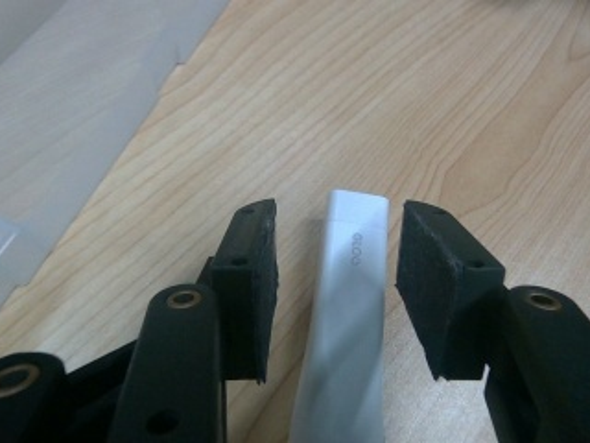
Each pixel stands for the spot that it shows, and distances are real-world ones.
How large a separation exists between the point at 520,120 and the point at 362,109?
72 millimetres

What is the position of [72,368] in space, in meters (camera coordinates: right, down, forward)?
(-0.065, 0.043, 0.118)

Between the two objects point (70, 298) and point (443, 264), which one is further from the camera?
point (70, 298)

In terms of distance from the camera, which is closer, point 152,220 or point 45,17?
point 152,220

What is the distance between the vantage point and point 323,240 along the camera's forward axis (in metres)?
0.120

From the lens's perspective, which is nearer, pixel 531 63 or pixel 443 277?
pixel 443 277

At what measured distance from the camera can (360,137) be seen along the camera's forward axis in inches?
6.51

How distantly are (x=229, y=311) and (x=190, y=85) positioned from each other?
127 mm

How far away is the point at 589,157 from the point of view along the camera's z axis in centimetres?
17.0

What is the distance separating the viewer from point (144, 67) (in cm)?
17.4

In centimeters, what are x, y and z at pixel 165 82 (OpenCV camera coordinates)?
(-5.5, -5.9, 17.1)

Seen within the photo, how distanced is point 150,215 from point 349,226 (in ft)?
0.237

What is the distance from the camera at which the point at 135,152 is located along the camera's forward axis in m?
0.154

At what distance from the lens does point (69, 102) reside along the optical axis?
16.2 cm

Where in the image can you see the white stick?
(345,312)

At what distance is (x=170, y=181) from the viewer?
14.9 cm

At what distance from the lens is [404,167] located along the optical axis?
6.30 inches
